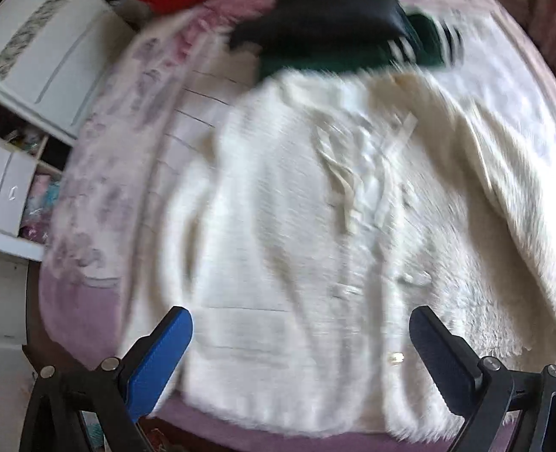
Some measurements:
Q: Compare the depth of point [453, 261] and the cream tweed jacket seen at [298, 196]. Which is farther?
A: The cream tweed jacket seen at [298, 196]
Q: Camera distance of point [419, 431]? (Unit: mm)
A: Roughly 211 mm
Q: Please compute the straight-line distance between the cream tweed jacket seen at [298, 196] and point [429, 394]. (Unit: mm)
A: Roughly 311 mm
